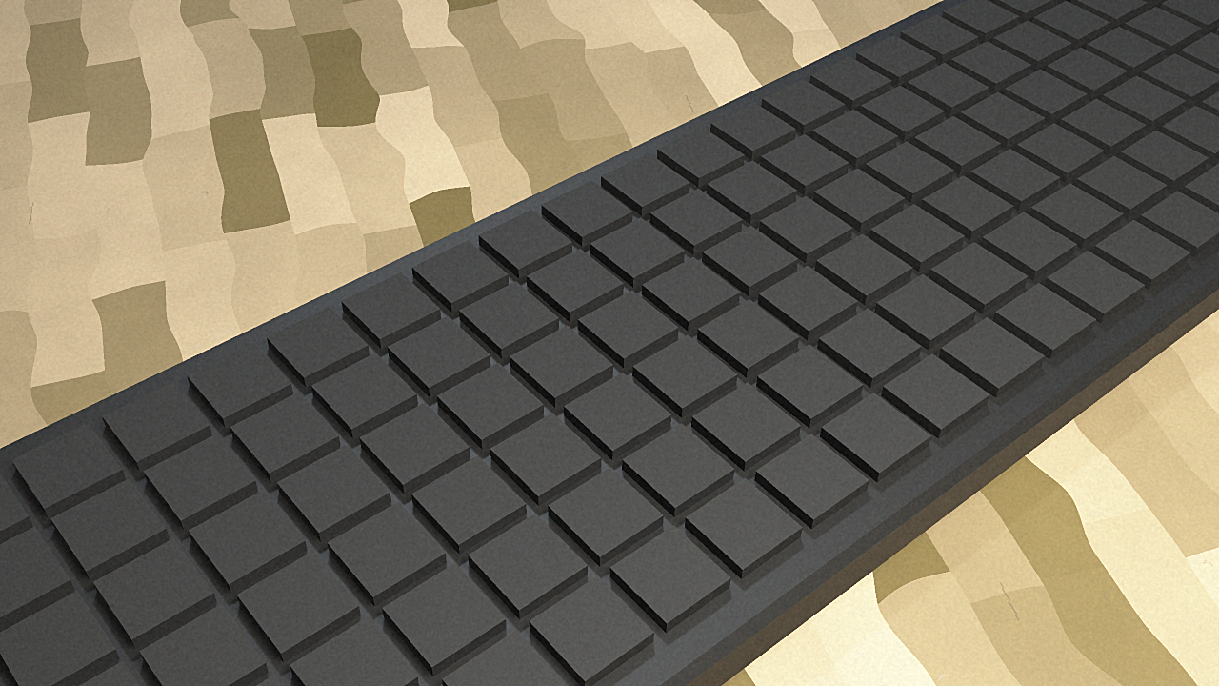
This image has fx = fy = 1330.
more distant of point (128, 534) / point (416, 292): point (416, 292)
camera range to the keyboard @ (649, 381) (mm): 286
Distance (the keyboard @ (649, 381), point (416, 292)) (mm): 59
